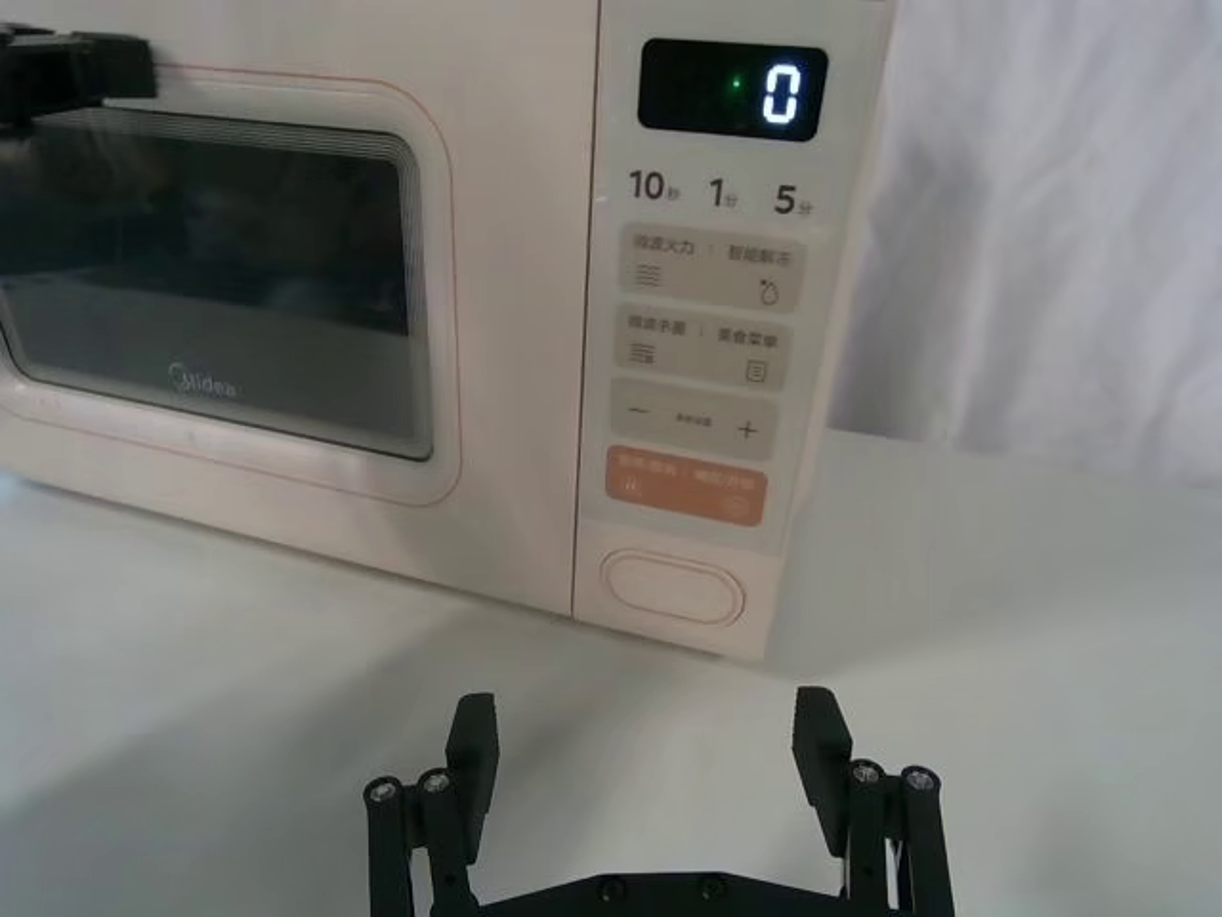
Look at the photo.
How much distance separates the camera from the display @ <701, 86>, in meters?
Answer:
Approximately 0.215 m
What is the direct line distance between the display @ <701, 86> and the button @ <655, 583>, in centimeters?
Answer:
Approximately 17.7 cm
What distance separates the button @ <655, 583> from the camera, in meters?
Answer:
Approximately 0.299 m
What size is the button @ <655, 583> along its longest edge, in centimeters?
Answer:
Approximately 5.7 cm
